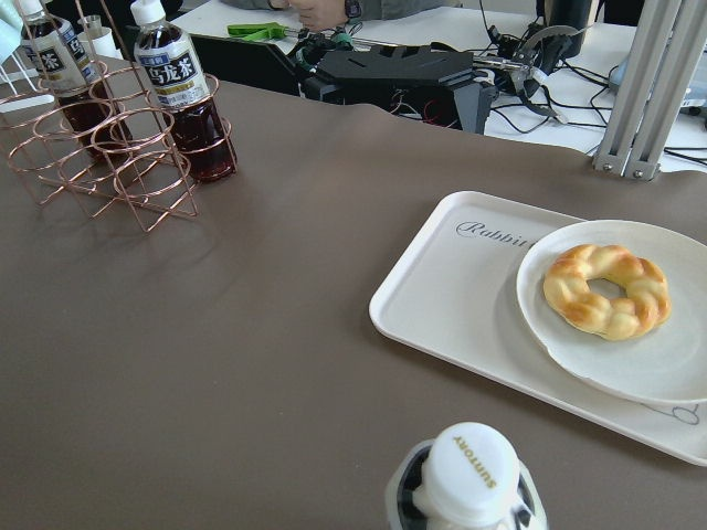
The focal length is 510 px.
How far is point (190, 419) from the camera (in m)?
0.426
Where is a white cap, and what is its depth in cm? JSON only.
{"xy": [472, 466], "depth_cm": 17.0}
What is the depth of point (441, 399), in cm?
41.9
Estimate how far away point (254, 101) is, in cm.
80.2
